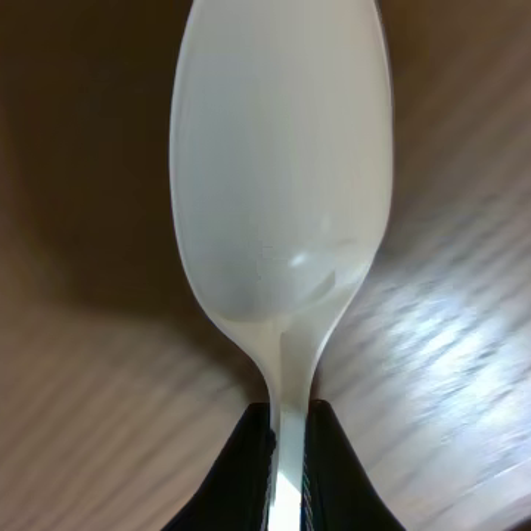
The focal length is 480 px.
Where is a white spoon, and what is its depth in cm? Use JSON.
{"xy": [282, 95], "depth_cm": 6.8}
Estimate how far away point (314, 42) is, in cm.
6.6
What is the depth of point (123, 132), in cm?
7.9
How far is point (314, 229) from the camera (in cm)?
7.6
